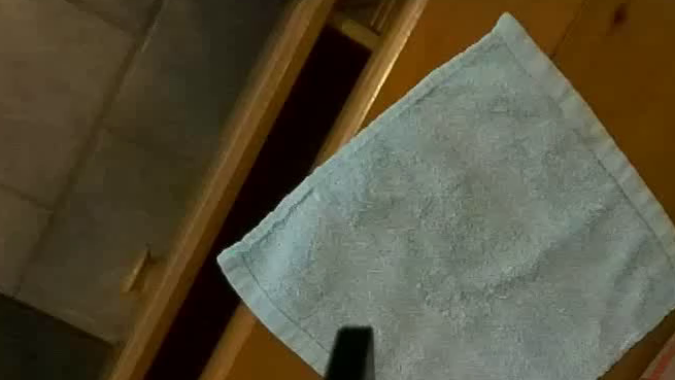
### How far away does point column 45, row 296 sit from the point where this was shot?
approximately 1.349 m

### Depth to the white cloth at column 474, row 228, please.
approximately 0.454 m

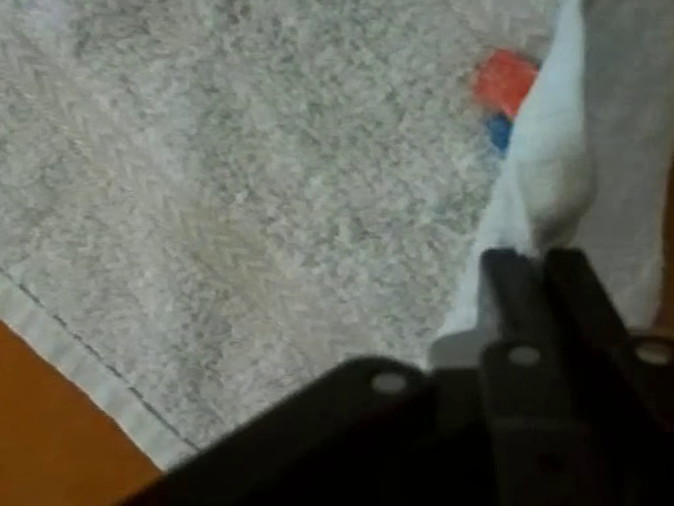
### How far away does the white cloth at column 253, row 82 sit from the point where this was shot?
approximately 0.235 m

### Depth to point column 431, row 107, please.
approximately 0.228 m

